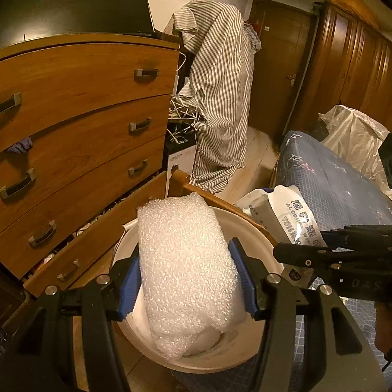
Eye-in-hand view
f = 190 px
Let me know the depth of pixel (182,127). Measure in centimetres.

Depth: 86.6 cm.

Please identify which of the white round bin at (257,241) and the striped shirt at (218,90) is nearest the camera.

The white round bin is nearer the lens.

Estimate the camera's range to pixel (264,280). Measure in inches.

About 2.9 in.

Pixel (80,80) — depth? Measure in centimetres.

Maybe 29.9 cm.

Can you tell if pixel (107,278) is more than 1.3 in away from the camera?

yes

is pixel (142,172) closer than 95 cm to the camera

yes

